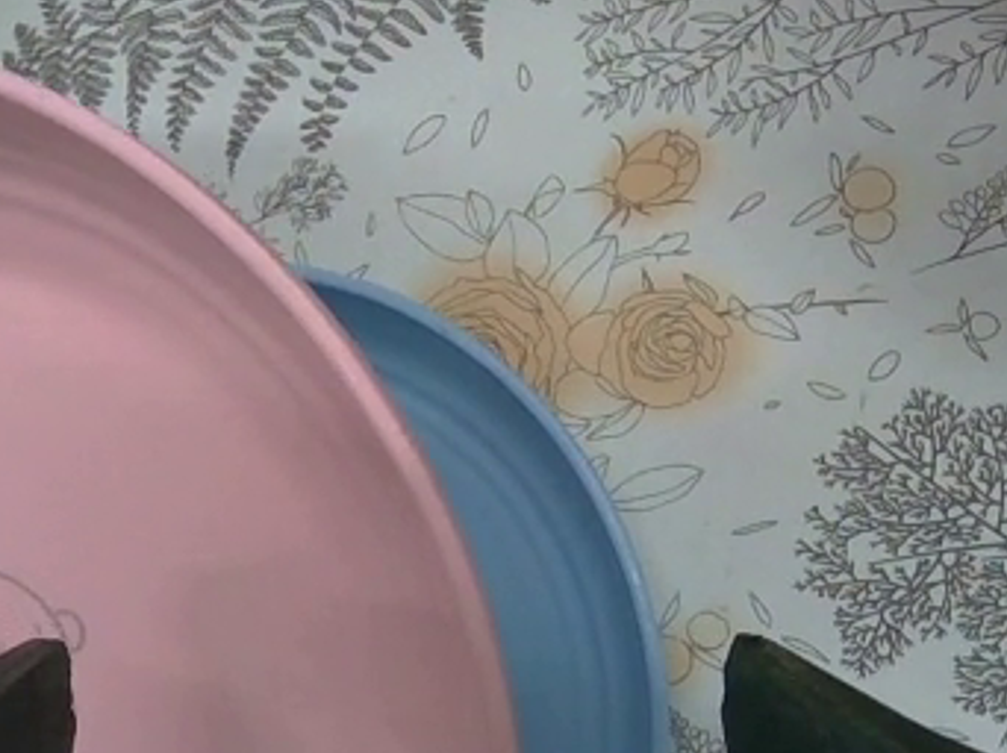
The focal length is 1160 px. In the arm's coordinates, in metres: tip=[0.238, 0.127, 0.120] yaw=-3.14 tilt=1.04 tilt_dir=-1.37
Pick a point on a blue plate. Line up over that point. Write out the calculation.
Blue plate: pixel (560, 572)
Going straight down, the gripper lands at: (414, 667)
Gap right in the image ≈ 0.001 m
Gap up in the image ≈ 0.021 m
Image right, in the arm's axes = (cos(yaw), sin(yaw)) = (cos(-3.14), sin(-3.14)) = (-1.000, -0.002)
Image up, in the arm's axes = (-sin(yaw), cos(yaw)) = (0.002, -1.000)
Move = gap right · image right + gap up · image up = 0.001 · (-1.000, -0.002) + 0.021 · (0.002, -1.000) = (-0.001, -0.021) m
New position = tip + move = (0.238, 0.127) + (-0.001, -0.021) = (0.237, 0.106) m
Length of the move = √((-0.001)² + (-0.021)²) = 0.021 m
Lined up already (within 0.02 m)? 0.021 ≥ 0.02, so no
